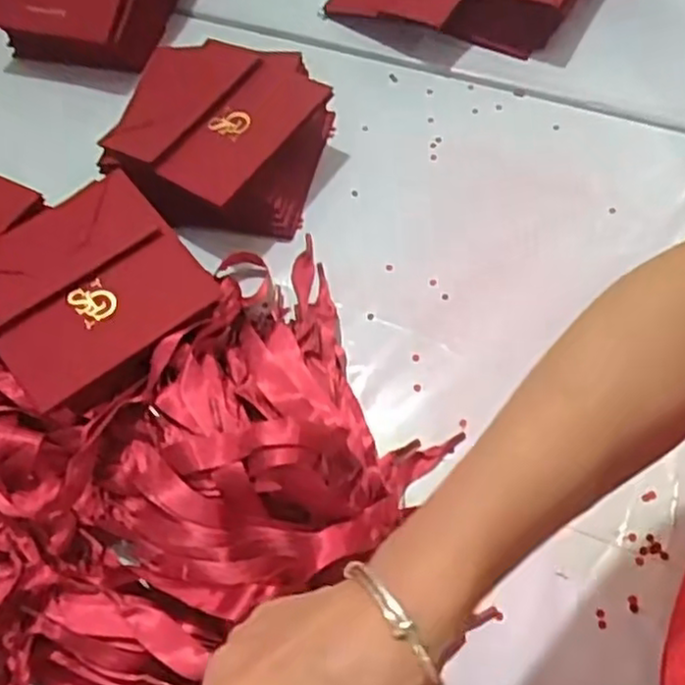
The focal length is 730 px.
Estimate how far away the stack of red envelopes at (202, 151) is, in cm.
59.2
